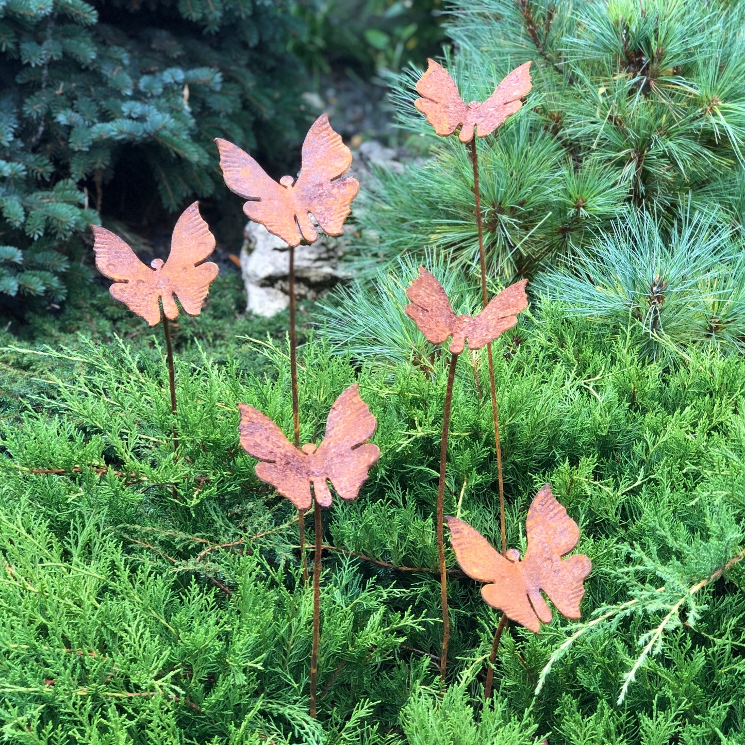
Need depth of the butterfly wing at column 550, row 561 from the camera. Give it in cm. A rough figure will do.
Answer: Roughly 80 centimeters
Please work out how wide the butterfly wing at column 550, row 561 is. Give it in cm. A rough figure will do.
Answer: Roughly 4 centimeters
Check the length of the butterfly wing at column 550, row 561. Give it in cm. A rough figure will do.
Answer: Roughly 9 centimeters
